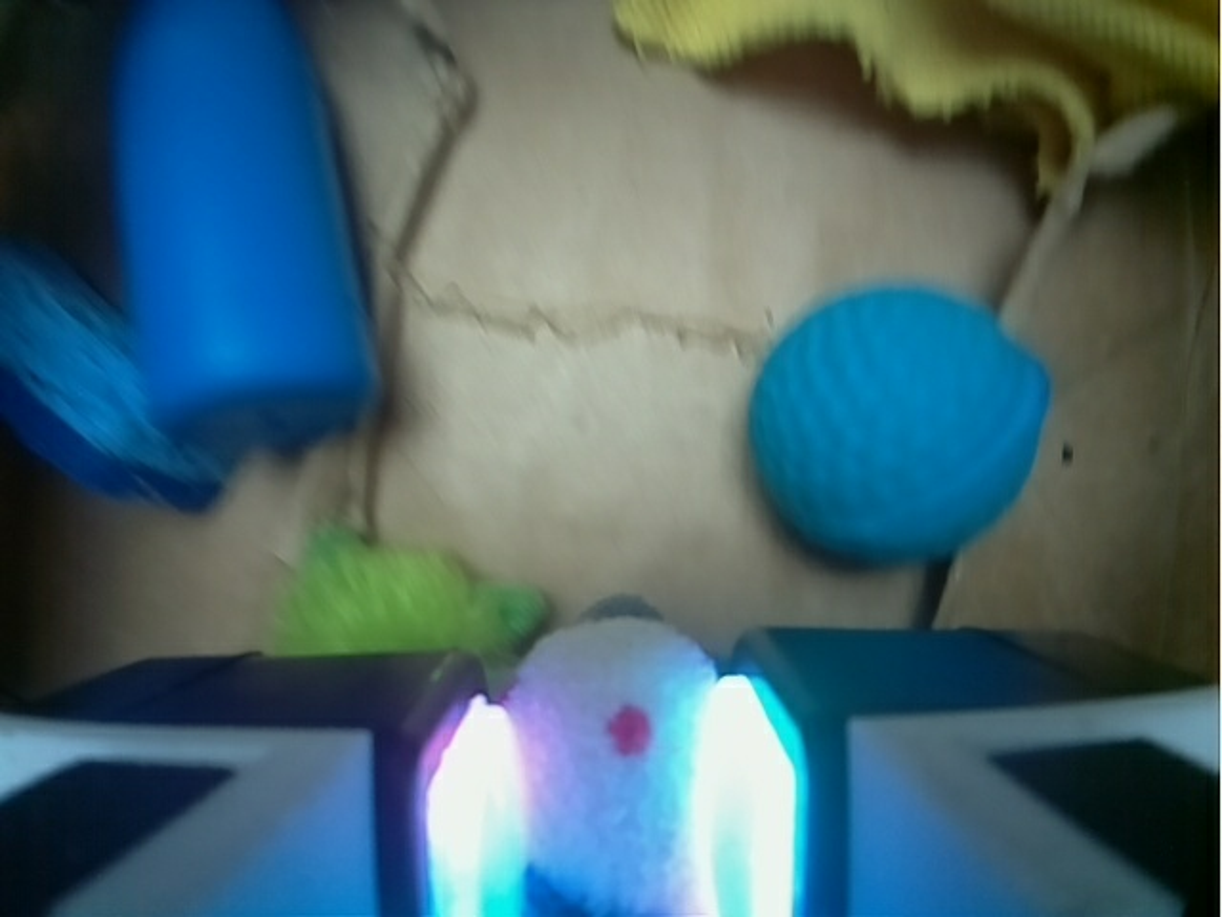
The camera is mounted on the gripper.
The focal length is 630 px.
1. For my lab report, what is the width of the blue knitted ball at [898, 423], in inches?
approximately 1.5 in
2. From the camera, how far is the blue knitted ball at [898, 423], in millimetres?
approximately 78 mm
